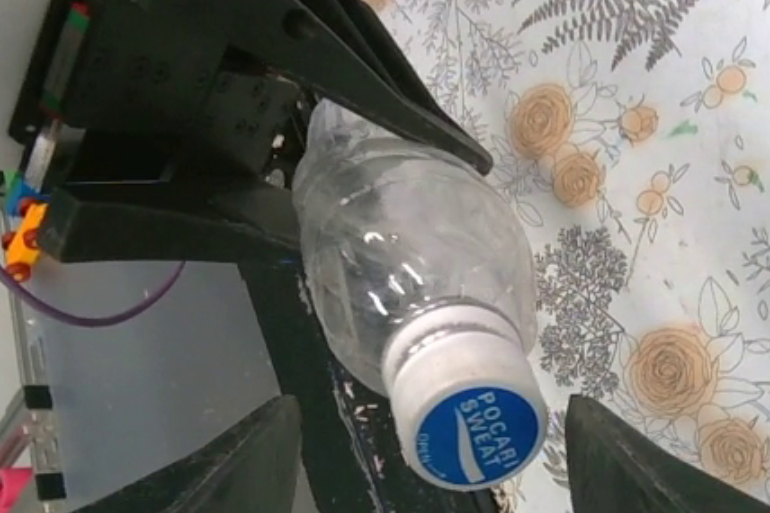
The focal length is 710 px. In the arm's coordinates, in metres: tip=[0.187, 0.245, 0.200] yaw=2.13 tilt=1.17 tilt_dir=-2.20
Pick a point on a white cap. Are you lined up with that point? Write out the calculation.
White cap: pixel (468, 409)
Spot straight below the gripper: (433, 410)
Error right in the picture ≈ 0.017 m
Error up in the picture ≈ 0.000 m
Picture right, in the arm's axes = (cos(yaw), sin(yaw)) = (cos(2.13), sin(2.13)) = (-0.531, 0.848)
Picture up, in the arm's axes = (-sin(yaw), cos(yaw)) = (-0.848, -0.531)
Move = error right × picture right + error up × picture up = 0.017 × (-0.531, 0.848) + 0.000 × (-0.848, -0.531) = (-0.009, 0.014) m
New position = tip + move = (0.187, 0.245) + (-0.009, 0.014) = (0.178, 0.259) m
Length of the move = √((-0.009)² + 0.014²) = 0.017 m
Lined up (within 0.02 m)? 0.017 < 0.02, so yes
